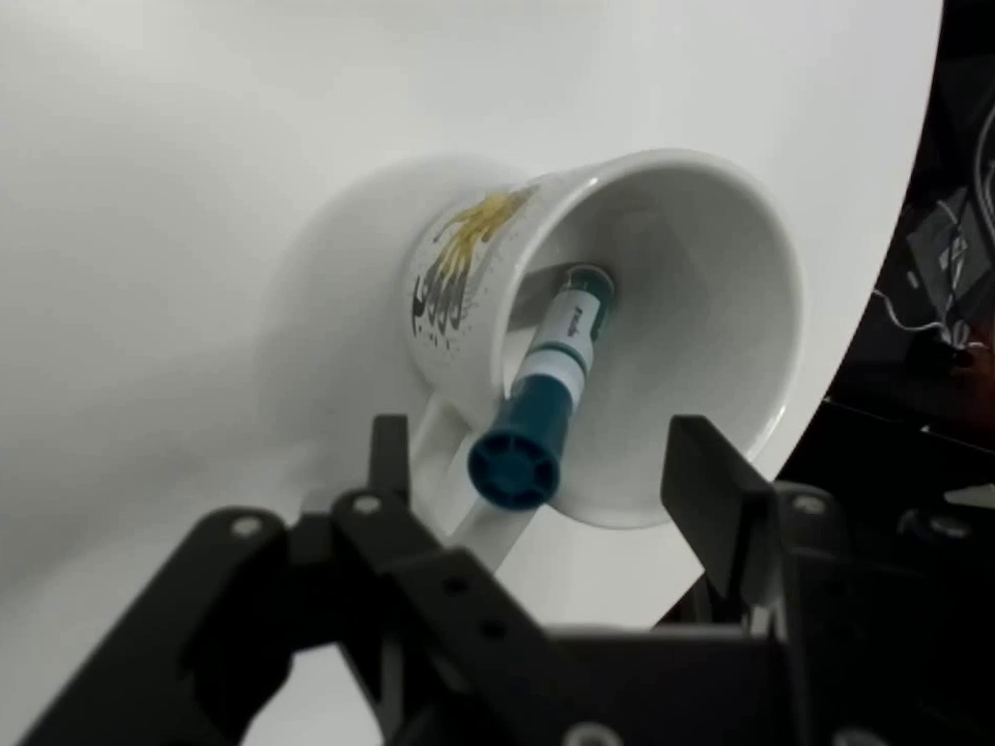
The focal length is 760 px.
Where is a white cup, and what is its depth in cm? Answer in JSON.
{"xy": [661, 213], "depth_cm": 21.4}
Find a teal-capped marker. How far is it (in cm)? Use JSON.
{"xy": [513, 459], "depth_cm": 14.4}
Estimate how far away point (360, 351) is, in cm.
25.1
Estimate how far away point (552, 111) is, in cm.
25.6
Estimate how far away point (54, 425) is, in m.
0.223
